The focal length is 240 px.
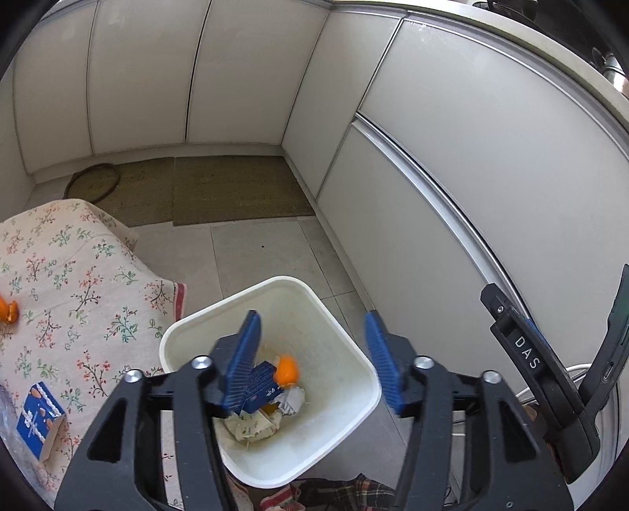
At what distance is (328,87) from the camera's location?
60.4 centimetres

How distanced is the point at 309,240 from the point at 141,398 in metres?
0.72

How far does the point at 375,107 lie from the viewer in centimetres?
46.9

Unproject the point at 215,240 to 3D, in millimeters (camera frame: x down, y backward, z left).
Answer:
(-47, -649, 282)

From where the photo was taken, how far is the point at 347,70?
0.52 meters

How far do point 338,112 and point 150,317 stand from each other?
645 mm

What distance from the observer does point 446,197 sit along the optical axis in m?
0.36

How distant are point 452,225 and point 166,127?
3.017 feet

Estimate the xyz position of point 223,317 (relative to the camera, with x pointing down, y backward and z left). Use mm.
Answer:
(77, -288, 116)

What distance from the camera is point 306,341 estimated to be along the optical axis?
382 millimetres

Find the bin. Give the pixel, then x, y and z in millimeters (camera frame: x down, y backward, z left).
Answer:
(321,360), at (170, -370, -12)

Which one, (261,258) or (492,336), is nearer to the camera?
(492,336)

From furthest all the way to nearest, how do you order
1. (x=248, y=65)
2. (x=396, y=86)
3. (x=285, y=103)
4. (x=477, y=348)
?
(x=285, y=103)
(x=248, y=65)
(x=396, y=86)
(x=477, y=348)

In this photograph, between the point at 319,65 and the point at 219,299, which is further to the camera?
the point at 319,65

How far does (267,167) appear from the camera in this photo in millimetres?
935

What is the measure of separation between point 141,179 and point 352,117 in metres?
0.74

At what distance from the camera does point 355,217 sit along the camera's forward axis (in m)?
0.60

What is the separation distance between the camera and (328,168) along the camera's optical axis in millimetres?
674
